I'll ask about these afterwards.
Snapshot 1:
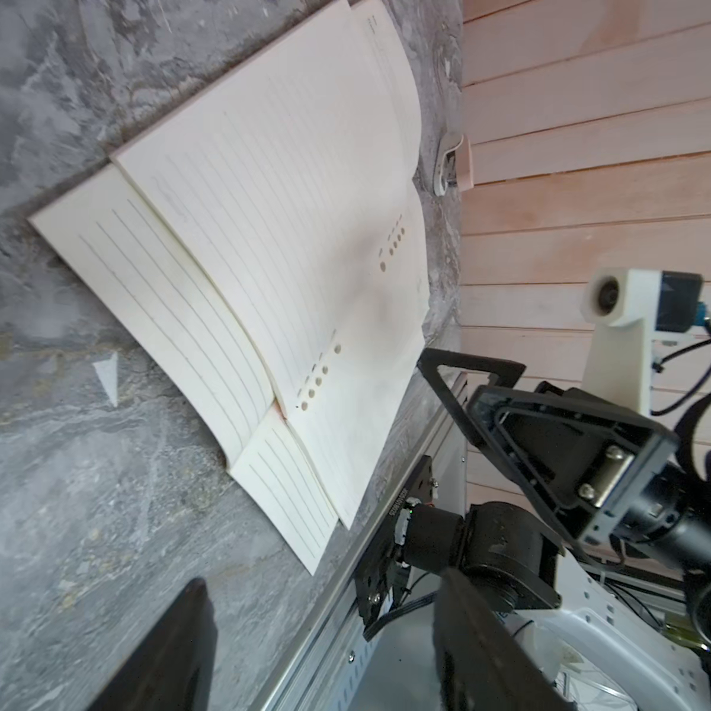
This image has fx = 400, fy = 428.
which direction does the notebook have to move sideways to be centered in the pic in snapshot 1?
right
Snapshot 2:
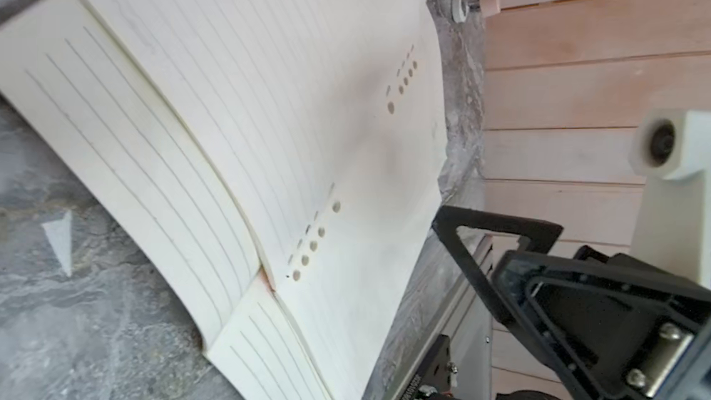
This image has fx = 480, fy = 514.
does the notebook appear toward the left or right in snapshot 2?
left
